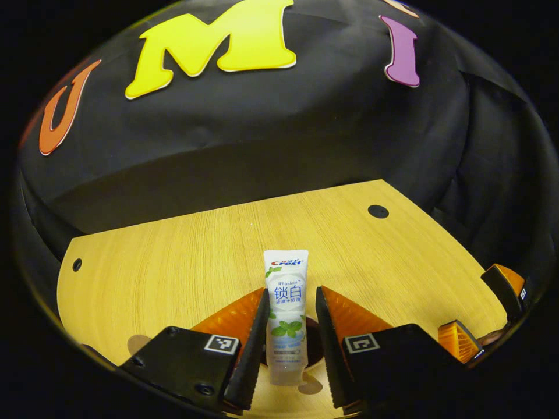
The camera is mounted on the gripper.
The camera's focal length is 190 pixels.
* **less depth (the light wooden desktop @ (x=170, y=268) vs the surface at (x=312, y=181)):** The light wooden desktop @ (x=170, y=268)
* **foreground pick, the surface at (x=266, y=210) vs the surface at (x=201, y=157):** The surface at (x=201, y=157)
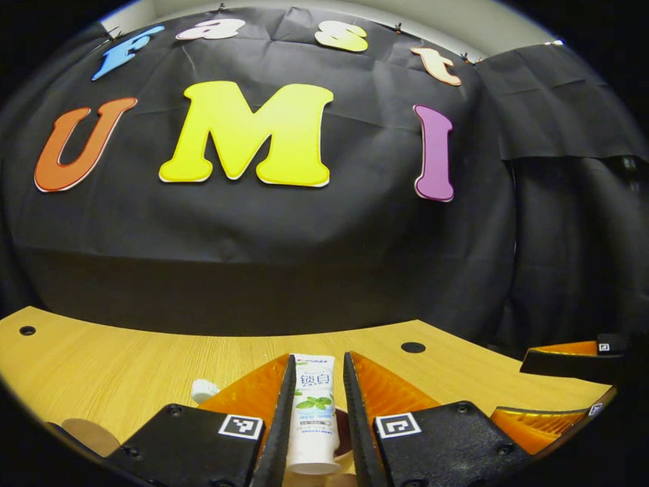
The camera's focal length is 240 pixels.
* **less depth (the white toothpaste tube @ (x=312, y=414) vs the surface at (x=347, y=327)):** The white toothpaste tube @ (x=312, y=414)
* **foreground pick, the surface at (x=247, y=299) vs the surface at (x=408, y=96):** The surface at (x=247, y=299)
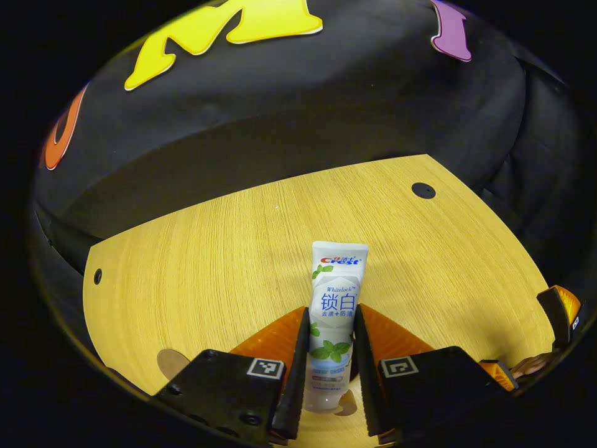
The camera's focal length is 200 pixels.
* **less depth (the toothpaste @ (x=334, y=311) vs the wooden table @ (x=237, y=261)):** The toothpaste
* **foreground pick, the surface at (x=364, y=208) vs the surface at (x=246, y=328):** The surface at (x=246, y=328)
